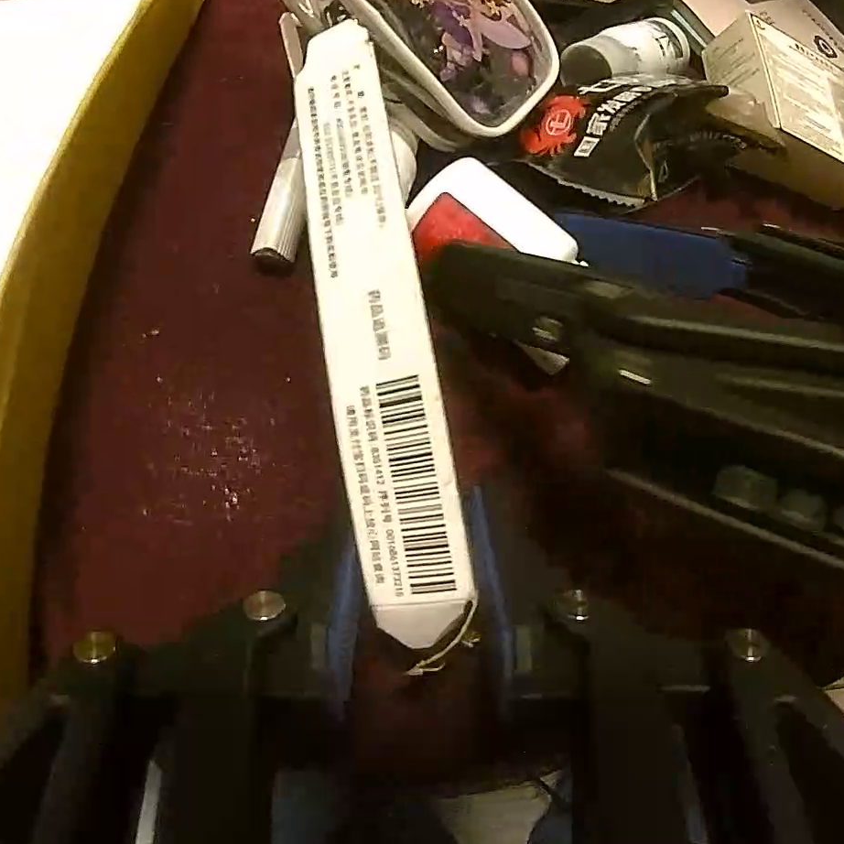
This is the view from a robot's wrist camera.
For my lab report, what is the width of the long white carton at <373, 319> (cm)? Somewhere near 2.1 cm.
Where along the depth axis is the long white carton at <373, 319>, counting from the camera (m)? The long white carton at <373, 319> sits about 0.104 m away.
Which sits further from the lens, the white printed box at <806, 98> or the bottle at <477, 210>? Probably the white printed box.
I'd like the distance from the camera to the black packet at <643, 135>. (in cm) I'd say 16.3 cm.
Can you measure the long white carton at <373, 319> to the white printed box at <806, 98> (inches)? Somewhere around 10.1 in.
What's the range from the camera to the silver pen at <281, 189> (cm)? 14.9 cm.
